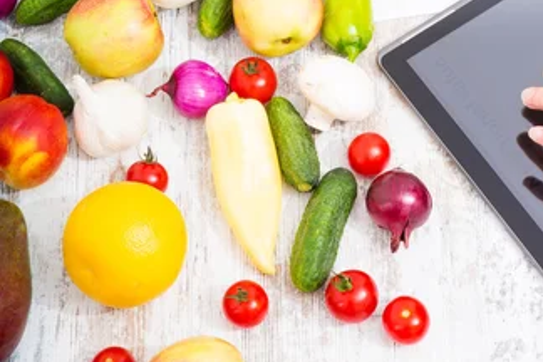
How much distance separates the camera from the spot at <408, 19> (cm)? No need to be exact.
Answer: 139 cm
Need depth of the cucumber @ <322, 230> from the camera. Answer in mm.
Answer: 1280 mm
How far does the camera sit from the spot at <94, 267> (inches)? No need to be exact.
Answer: 48 in
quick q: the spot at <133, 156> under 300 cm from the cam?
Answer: yep
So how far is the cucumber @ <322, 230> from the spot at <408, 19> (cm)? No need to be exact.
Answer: 20 cm
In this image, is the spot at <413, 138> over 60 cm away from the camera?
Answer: yep
